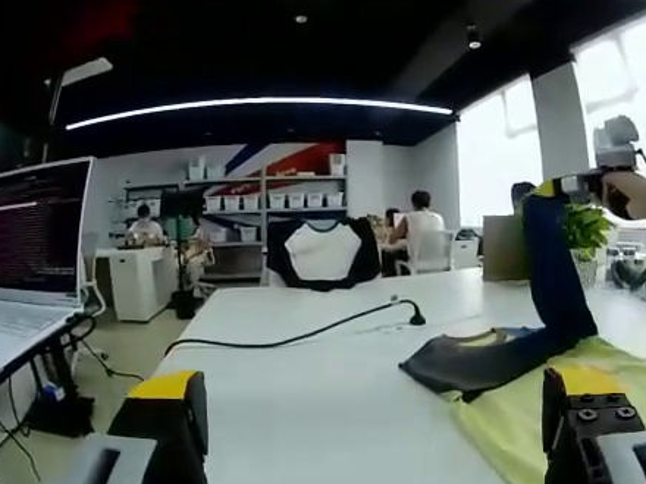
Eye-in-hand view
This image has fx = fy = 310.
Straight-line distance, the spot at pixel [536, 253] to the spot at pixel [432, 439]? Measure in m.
0.3

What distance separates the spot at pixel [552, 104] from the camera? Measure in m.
2.2

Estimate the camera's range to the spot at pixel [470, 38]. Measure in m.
2.1

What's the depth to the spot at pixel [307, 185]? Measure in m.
5.3

